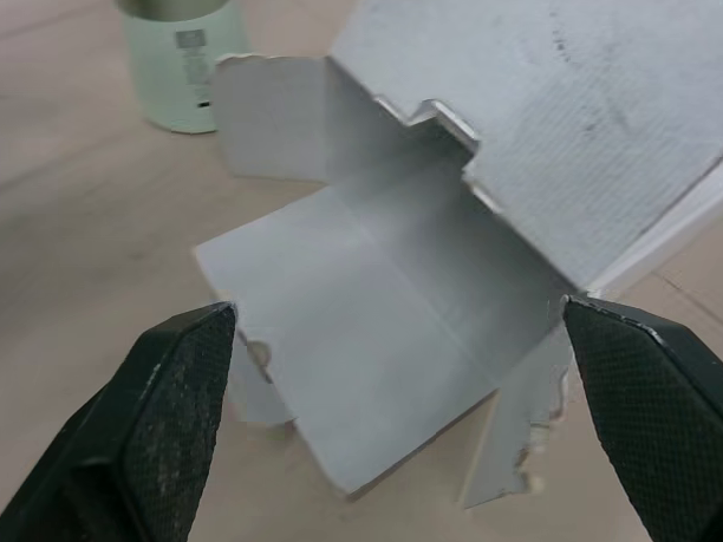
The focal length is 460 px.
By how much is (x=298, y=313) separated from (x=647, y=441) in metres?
0.167

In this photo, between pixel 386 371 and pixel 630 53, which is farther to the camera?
pixel 386 371

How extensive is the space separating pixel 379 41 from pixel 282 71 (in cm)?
5.0

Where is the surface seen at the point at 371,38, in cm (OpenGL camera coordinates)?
(0.4, 9.4, -18.6)

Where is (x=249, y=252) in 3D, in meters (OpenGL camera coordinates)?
(-0.058, 0.010, -0.239)

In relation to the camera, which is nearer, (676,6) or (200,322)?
(200,322)

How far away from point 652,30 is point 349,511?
0.603 ft

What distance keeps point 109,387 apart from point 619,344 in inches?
3.18

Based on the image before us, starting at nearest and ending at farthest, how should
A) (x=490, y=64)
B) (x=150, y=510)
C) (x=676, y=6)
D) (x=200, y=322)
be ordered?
(x=150, y=510), (x=200, y=322), (x=676, y=6), (x=490, y=64)

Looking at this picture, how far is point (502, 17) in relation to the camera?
0.156 m

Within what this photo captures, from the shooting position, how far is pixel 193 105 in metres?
0.269

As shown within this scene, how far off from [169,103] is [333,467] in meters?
0.218

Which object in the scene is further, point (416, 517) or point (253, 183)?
point (253, 183)

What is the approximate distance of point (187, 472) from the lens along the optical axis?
0.072 meters

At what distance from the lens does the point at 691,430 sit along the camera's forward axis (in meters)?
0.062

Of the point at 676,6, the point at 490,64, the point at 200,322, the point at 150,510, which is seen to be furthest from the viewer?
the point at 490,64

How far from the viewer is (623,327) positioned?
7.8 centimetres

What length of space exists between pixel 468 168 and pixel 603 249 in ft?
0.166

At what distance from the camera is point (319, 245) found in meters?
0.243

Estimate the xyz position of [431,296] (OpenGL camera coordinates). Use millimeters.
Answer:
(34, -13, -228)

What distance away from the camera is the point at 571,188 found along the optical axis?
0.136 m

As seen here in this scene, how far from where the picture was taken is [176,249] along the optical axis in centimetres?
23.7

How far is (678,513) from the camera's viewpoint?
6.4cm
